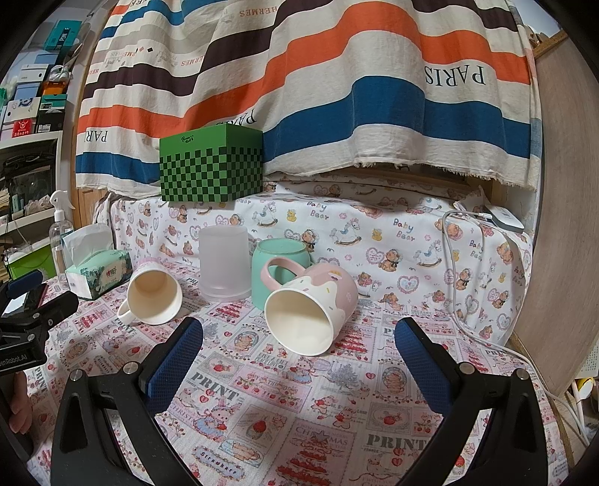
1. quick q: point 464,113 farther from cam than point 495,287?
No
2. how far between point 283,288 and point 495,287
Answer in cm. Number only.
35.0
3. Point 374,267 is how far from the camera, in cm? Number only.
34.3
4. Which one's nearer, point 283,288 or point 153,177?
point 283,288
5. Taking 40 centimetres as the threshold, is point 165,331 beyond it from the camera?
No
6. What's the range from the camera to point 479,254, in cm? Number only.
27.7
